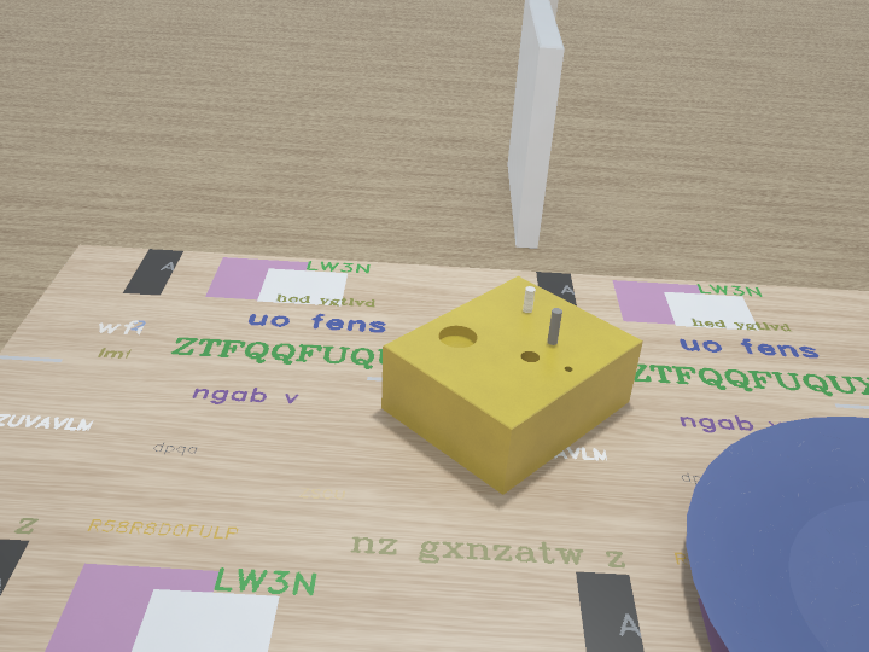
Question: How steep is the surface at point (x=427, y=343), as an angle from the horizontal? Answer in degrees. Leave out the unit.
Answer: 0

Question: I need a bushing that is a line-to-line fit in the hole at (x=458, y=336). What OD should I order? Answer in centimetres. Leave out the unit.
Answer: 2.1

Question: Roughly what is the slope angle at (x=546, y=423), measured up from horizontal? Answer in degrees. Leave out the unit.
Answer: 90

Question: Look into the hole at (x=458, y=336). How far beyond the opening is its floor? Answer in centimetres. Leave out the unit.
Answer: 0.6

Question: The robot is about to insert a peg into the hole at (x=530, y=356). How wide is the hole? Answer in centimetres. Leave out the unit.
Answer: 1.0

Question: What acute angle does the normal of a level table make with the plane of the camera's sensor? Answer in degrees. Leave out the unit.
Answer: 34

